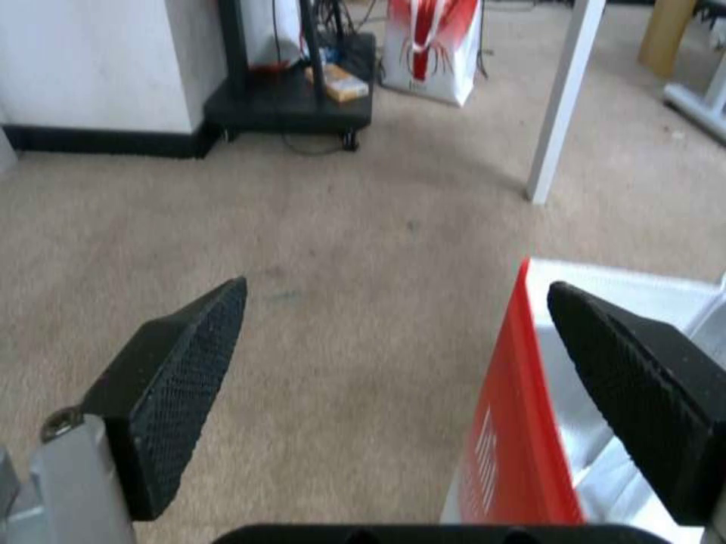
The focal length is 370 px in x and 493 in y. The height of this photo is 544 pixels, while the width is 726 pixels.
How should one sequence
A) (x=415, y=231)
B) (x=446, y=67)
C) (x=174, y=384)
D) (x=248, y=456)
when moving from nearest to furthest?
(x=174, y=384), (x=248, y=456), (x=415, y=231), (x=446, y=67)

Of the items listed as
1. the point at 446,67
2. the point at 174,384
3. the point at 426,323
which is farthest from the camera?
the point at 446,67

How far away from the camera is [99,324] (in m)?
0.542

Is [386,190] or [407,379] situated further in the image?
[386,190]

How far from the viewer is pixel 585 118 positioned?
3.677ft

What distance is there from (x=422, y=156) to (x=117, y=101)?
0.712 meters

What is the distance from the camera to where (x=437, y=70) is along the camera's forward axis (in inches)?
43.72

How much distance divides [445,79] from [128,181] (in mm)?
883

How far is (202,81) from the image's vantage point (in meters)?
0.880

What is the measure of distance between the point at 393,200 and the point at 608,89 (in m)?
1.052

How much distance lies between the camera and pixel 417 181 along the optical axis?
837mm

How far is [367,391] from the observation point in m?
0.477

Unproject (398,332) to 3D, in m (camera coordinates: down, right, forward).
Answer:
(0.062, 0.053, 0.545)

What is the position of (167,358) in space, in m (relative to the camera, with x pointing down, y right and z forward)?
(0.012, -0.039, 0.072)

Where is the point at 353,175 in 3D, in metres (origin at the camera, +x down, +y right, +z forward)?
(-0.176, -0.021, 0.848)

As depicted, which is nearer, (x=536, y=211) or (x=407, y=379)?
(x=407, y=379)

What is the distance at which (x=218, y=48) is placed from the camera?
96.1cm

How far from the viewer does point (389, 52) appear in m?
1.164

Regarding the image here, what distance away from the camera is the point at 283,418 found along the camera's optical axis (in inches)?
17.71

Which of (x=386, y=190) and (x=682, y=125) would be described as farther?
(x=682, y=125)

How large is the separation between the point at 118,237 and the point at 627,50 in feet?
6.868

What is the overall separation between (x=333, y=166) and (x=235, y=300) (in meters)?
0.796

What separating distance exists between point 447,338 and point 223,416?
31.3 cm
